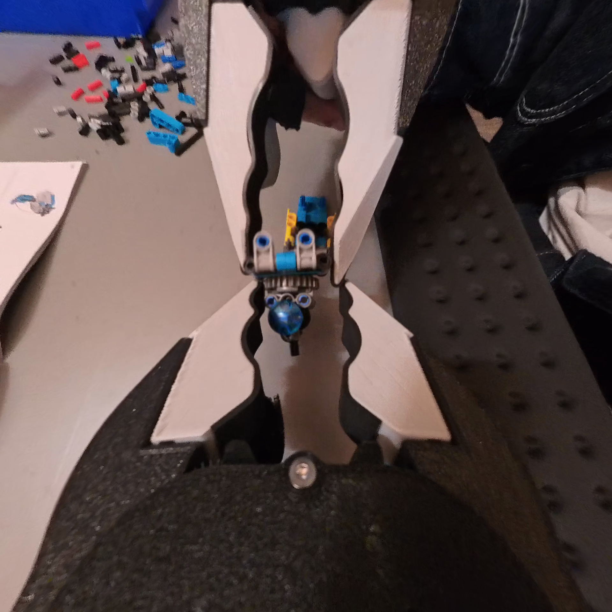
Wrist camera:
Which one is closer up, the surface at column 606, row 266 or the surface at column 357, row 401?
surface at column 357, row 401
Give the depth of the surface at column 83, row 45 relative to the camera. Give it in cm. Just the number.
31.6
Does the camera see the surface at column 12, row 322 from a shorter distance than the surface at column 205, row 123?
no
